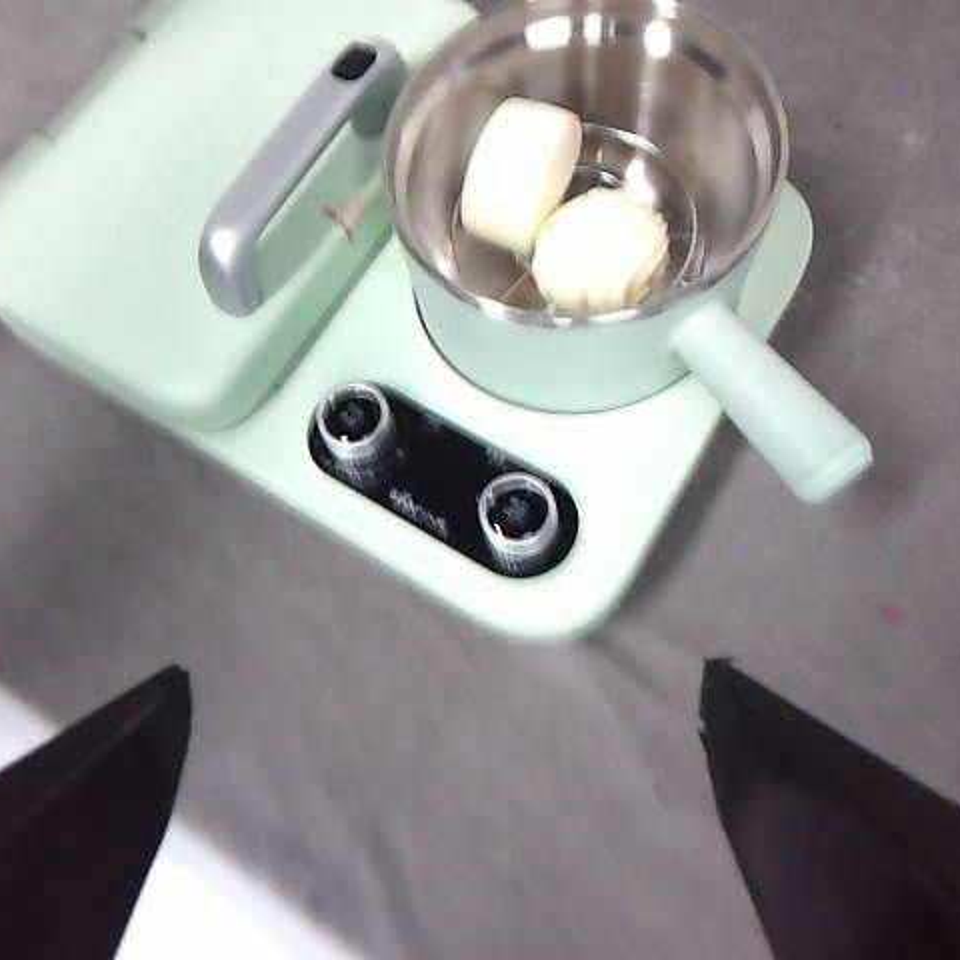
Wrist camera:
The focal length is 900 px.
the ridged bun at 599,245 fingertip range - 27.3 cm.
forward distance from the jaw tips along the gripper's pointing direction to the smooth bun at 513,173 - 28.5 cm.
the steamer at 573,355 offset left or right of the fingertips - Right: 5.0 cm.
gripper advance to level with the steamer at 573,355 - 24.2 cm.
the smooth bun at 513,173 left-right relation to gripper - Right.
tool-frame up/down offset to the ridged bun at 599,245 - Up: 2.8 cm.
